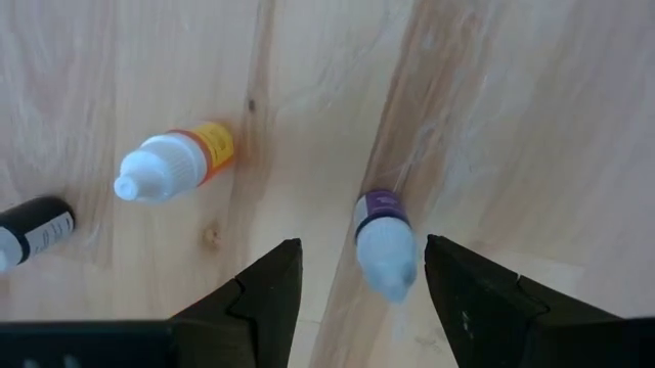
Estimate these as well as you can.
Given the purple-banded bottle seen at column 386, row 240 and the spot at column 294, row 175, return the one closer to the camera.
Answer:
The purple-banded bottle seen at column 386, row 240
Is the spot at column 507, row 302 nearer the camera than the spot at column 567, row 211, or is it the reverse?
Answer:
The spot at column 507, row 302
What is the distance between the camera and the spot at column 345, row 339? No need to be exact.
Answer:
About 150 mm
please estimate depth for the spot at column 157, row 267
No need to be exact.
Answer:
About 142 mm
